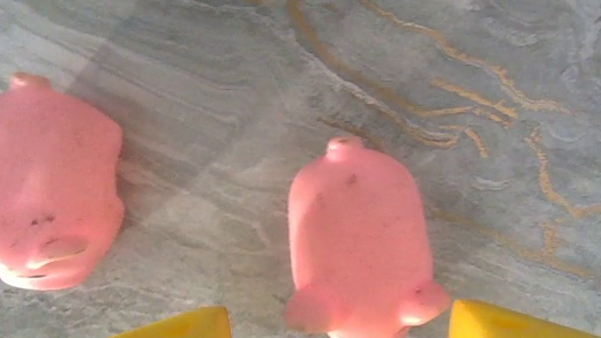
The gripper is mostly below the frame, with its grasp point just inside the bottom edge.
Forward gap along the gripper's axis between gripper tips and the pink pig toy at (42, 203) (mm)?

10

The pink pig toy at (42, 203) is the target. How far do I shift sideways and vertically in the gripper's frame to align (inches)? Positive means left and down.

(2.4, -0.9)

